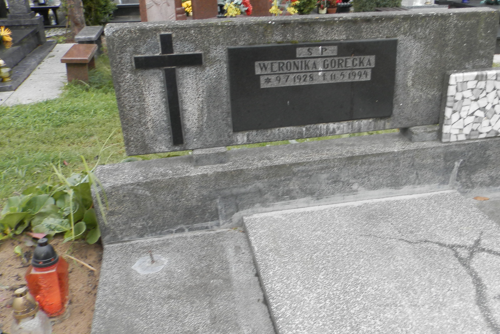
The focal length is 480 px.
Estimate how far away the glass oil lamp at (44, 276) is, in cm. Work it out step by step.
Edge pixels: (45, 238), (48, 315)
Real size ~ 24.2 cm
Apparent size = sqrt((48 - 45)**2 + (315 - 238)**2) = 77 px
Depth = focal length * real size / apparent size = 480 * 24.2 / 77 = 150.9 cm
